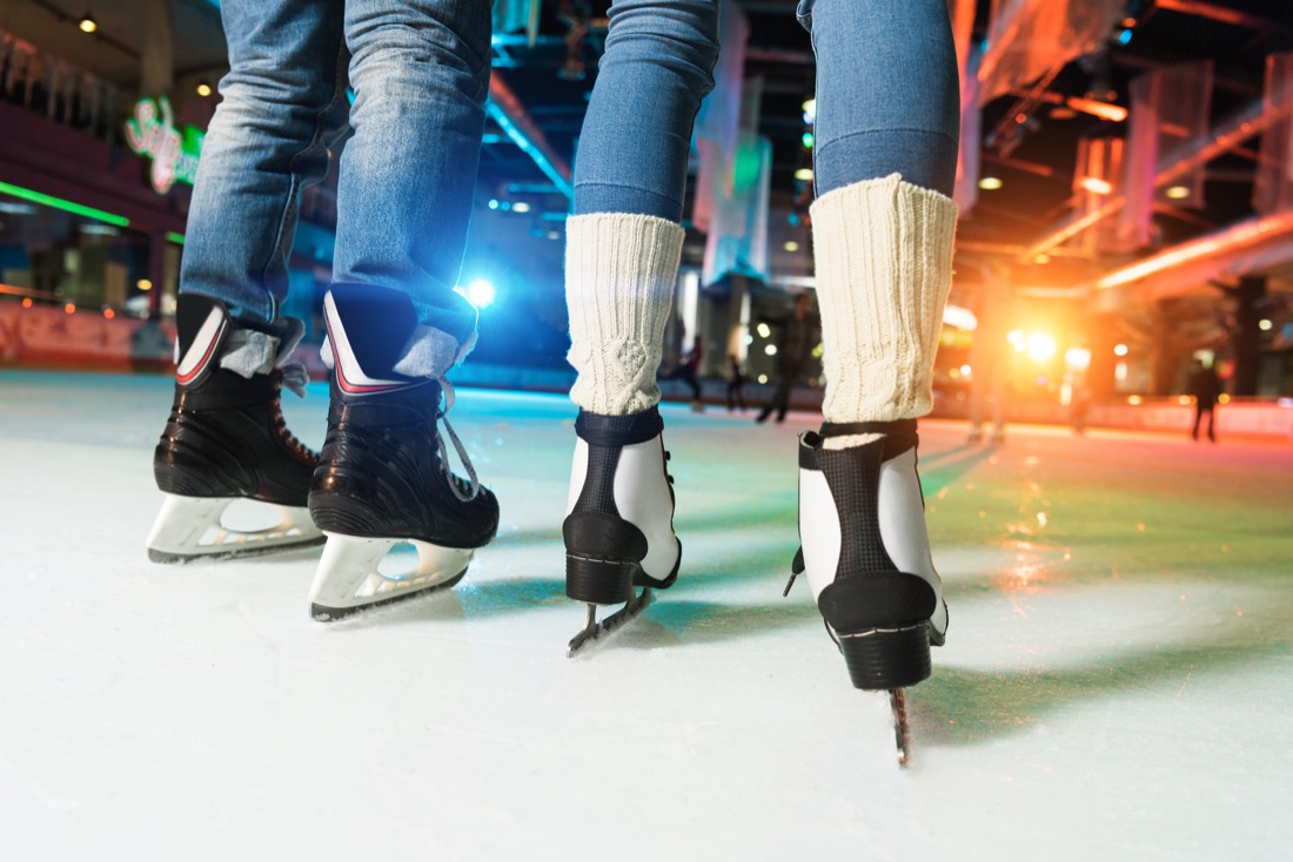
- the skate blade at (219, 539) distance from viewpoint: 110.6 centimeters
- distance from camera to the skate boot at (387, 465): 90.9 centimeters
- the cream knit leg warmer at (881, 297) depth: 72.7 centimeters
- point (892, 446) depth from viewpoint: 72.2 centimeters
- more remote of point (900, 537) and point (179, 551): point (179, 551)
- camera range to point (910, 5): 75.3 centimeters
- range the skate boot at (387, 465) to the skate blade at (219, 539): 31.3 centimeters
